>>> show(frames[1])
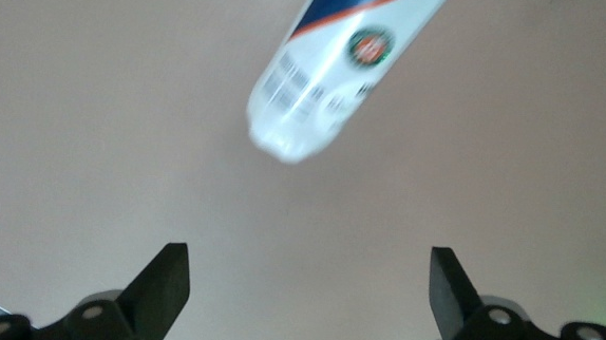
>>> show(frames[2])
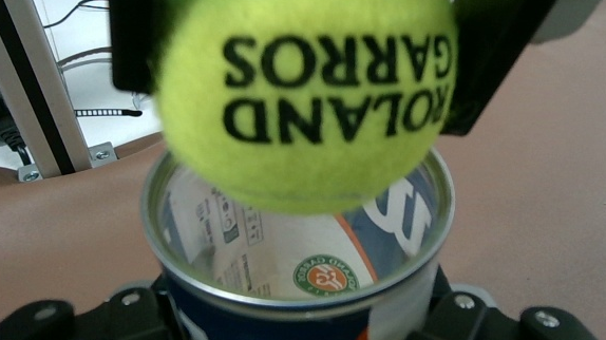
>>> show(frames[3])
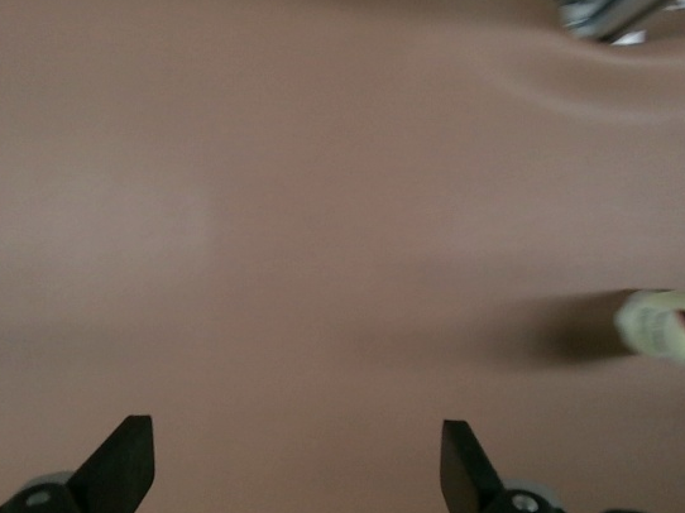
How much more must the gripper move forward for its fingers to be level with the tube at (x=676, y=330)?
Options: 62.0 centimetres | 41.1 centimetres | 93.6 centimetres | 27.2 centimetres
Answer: 27.2 centimetres
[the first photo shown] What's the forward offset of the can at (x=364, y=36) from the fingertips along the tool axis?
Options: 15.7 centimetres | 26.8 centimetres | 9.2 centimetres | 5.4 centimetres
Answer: 9.2 centimetres
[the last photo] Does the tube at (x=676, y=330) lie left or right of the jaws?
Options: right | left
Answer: right
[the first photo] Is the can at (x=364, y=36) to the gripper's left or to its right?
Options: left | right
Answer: right
